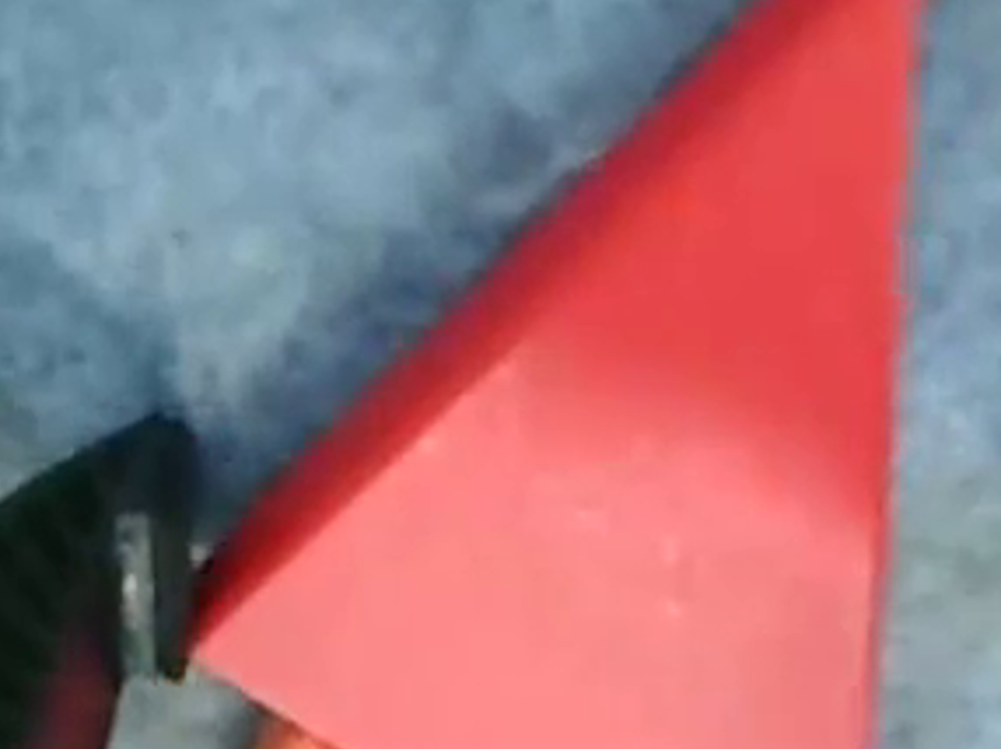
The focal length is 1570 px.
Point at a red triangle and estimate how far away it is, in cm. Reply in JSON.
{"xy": [565, 582], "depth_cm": 10.1}
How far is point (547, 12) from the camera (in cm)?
9.5
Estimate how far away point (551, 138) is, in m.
0.10
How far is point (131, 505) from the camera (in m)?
0.10
